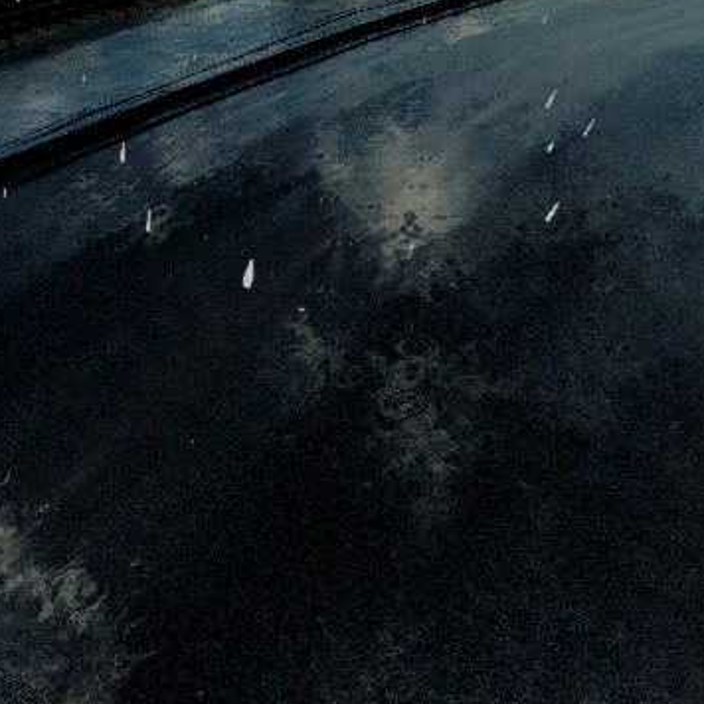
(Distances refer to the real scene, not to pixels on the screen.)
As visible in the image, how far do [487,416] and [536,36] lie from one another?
37.0 ft

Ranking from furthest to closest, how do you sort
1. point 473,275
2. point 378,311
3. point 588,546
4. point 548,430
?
point 473,275, point 378,311, point 548,430, point 588,546

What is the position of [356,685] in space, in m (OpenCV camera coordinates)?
(0.03, 1.63, 2.93)

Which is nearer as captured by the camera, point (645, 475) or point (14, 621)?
point (14, 621)

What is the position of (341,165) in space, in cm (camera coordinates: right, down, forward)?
(-22, -236, 881)

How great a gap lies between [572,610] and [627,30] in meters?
12.8

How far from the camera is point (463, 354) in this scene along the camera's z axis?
523 centimetres

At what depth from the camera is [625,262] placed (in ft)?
20.9

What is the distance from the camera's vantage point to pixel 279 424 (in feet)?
14.9

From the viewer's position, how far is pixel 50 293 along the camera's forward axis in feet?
20.7

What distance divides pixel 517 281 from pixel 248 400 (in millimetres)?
2762

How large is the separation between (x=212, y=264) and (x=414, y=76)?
7030mm

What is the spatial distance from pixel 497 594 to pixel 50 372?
12.9 feet

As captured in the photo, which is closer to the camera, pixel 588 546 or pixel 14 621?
pixel 14 621

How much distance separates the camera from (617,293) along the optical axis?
233 inches

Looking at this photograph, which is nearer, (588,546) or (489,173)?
(588,546)

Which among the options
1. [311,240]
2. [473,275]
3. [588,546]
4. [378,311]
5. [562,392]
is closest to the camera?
[588,546]

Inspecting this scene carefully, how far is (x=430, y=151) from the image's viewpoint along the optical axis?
9.02 metres

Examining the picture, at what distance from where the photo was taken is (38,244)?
7.31m

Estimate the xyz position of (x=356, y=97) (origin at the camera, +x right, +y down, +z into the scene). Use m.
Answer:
(-0.04, -4.06, 11.32)

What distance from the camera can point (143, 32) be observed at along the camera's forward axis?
16608mm

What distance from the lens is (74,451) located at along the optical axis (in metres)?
4.31

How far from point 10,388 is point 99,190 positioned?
4455mm
